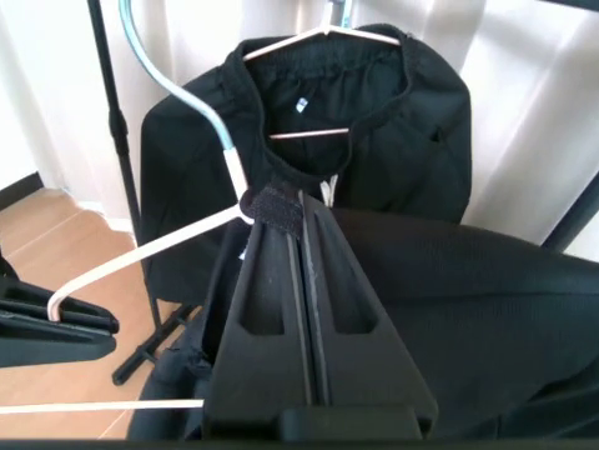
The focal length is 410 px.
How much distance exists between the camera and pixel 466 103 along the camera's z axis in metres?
0.546

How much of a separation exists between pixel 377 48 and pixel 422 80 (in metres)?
0.072

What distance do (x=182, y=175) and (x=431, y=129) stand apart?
35.4 cm

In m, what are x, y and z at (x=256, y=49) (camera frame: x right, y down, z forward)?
(-0.056, -0.226, 0.517)

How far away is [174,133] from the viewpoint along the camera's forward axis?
553 millimetres

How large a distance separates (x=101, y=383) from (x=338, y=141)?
1.074 meters

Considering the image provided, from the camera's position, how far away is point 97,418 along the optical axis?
107.7 cm

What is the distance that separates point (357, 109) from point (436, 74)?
0.106m

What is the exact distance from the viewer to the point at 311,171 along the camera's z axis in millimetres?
554

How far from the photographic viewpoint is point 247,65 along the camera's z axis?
51.7cm

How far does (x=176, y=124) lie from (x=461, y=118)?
38.4cm

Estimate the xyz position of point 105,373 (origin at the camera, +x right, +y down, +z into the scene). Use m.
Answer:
(-0.599, 0.458, 1.187)

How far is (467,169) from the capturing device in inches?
23.98

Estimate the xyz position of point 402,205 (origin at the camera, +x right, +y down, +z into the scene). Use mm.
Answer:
(155, -29, 632)

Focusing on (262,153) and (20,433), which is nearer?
(262,153)

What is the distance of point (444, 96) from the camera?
0.542 metres

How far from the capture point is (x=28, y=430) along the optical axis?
1021 mm

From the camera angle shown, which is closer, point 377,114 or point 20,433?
point 377,114

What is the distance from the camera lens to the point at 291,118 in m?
0.554

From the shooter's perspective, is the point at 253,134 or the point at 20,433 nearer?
the point at 253,134

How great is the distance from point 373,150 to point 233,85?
0.655 ft
